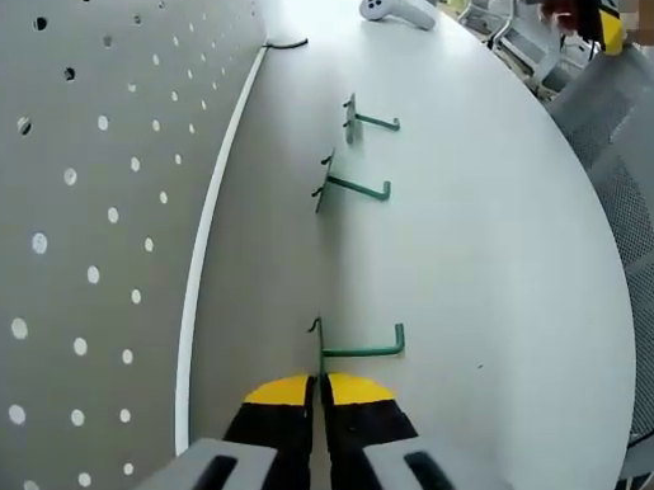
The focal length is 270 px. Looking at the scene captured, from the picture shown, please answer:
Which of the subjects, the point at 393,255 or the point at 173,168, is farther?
the point at 393,255

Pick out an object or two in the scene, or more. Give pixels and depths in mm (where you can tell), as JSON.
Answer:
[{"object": "white table", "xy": [502, 271], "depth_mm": 139}, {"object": "white pegboard", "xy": [70, 194]}, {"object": "white controller", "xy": [394, 4]}]

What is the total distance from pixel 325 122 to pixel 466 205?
12.4cm

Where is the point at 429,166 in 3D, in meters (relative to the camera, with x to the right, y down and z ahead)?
(0.073, -0.055, 0.175)

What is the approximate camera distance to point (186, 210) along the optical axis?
5.34 inches

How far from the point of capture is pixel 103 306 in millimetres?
70

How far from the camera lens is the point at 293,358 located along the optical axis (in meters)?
0.125

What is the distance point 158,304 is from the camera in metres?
0.106

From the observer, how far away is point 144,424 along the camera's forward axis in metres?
0.077

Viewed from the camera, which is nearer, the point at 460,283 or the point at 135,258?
the point at 135,258

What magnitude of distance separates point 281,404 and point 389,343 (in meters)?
0.067

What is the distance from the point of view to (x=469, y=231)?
0.497 feet

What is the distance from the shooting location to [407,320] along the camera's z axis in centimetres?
13.1

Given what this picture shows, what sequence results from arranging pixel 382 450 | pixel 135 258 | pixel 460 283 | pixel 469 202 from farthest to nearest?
pixel 469 202 → pixel 460 283 → pixel 135 258 → pixel 382 450

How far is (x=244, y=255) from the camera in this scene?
151mm

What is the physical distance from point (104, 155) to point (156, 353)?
0.293 feet

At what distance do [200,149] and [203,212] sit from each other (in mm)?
41

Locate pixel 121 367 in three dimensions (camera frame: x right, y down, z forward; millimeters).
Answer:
(-80, 48, 74)
